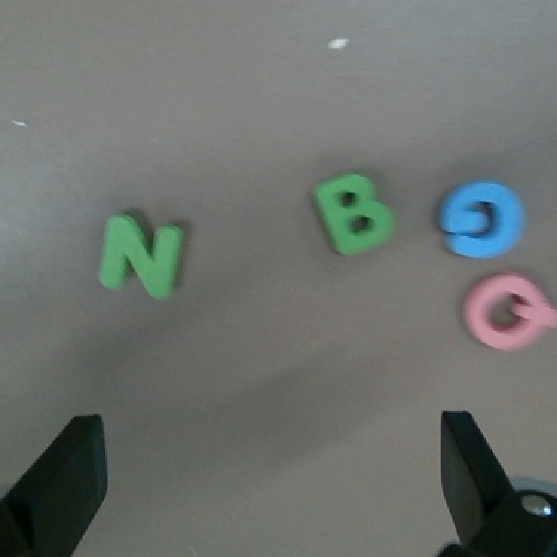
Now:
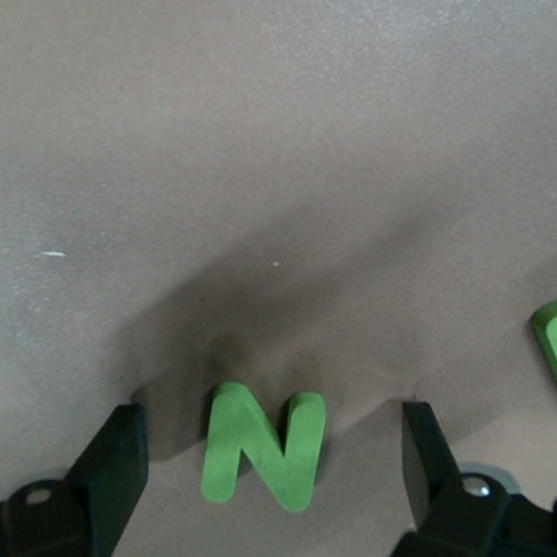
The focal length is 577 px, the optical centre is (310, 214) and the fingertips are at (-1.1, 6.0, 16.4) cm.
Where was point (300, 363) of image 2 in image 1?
[169, 208]
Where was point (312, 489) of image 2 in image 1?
[169, 284]
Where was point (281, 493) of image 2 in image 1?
[149, 284]
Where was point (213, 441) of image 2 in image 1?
[107, 248]
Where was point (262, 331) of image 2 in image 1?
[144, 183]
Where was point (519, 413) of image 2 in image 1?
[302, 250]
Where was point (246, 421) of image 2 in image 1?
[129, 237]
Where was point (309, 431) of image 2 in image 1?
[168, 247]
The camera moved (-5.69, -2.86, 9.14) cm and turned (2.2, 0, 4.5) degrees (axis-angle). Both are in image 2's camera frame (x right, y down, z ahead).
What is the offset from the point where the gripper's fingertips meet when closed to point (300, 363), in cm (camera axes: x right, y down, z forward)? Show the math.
Same point in image 1: (169, 208)
Lens distortion: small
Corrected for the turn = (169, 208) rotated by (-2.2, 0, -4.5) degrees = (170, 241)
Parallax in x = 170 - 300 = -130 px
Pixels from centre = 170 - 310 = -140 px
Depth = (focal length * move right - pixels from centre * move ahead) / parallax = (577 * (-5.69) - (-140) * 9.14) / (-130) = (-3283.13 - (-1279.6)) / (-130) = -2003.53 / (-130) = 15.4 cm
Right of the camera = (x - centre x) * depth / focal length = (300 - 310) * 15.4 / 577 = -0.3 cm
Down from the camera = (y - centre y) * depth / focal length = (363 - 214) * 15.4 / 577 = 4.0 cm
From the fingertips = (right, down, depth) - fingertips = (-0.3, 4.0, 15.4) - (-1.1, 6.0, 16.4) = (0.8, -2.0, -1.0) cm
Between the fingers? no
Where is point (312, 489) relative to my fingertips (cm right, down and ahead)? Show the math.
Same point in image 1: (169, 284)
Lens distortion: small
Corrected for the turn = (169, 284) rotated by (-2.2, 0, -4.5) degrees = (175, 318)
Parallax in y = 318 - 489 = -171 px
Pixels from centre = 318 - 214 = 104 px
Depth = (focal length * move down - pixels from centre * move ahead) / parallax = (577 * (-2.86) - 104 * 9.14) / (-171) = (-1650.22 - 950.56) / (-171) = -2600.78 / (-171) = 15.2 cm
Right of the camera = (x - centre x) * depth / focal length = (312 - 310) * 15.2 / 577 = 0.1 cm
Down from the camera = (y - centre y) * depth / focal length = (489 - 214) * 15.2 / 577 = 7.2 cm
From the fingertips = (right, down, depth) - fingertips = (0.1, 7.2, 15.2) - (-1.1, 6.0, 16.4) = (1.2, 1.2, -1.2) cm
Between the fingers? maybe
